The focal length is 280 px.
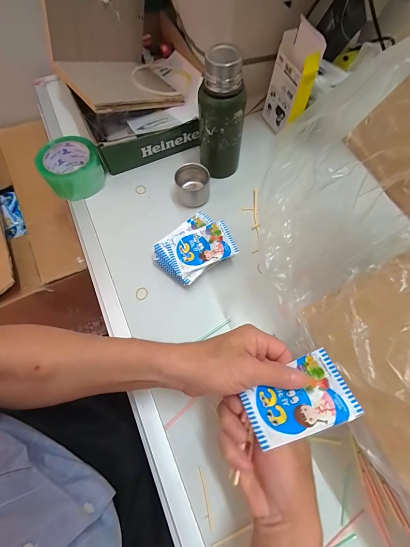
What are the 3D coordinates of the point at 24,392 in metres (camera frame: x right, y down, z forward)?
(-0.184, 0.121, 0.287)

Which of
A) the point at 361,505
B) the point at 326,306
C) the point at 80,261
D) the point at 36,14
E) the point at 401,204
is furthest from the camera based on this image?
the point at 80,261

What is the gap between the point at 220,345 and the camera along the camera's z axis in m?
0.28

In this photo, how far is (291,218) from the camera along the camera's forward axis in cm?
29.2

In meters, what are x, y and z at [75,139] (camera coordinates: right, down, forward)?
(-0.236, -0.244, 0.512)

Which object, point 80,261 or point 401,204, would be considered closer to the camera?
point 401,204

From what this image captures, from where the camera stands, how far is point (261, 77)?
0.57m

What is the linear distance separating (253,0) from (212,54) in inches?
7.95

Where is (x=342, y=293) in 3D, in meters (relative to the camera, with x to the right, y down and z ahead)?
(0.143, 0.020, 0.292)

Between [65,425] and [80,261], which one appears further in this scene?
[80,261]

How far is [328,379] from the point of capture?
10.94 inches

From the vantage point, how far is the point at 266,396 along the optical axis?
276 millimetres

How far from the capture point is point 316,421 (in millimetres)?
261

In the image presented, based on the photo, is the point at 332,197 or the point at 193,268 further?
the point at 193,268

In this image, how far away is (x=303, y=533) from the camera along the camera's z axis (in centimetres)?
23.2

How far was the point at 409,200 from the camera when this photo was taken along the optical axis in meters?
0.25

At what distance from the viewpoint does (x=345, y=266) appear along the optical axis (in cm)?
29.7

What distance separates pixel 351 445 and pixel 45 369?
37.2cm

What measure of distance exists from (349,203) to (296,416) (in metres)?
0.21

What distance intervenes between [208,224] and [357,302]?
26.5 cm

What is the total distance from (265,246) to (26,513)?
29.8cm

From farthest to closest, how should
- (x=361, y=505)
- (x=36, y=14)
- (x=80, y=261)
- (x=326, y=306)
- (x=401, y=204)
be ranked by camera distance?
(x=80, y=261) > (x=36, y=14) > (x=361, y=505) > (x=326, y=306) > (x=401, y=204)

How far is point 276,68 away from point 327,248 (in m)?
0.43
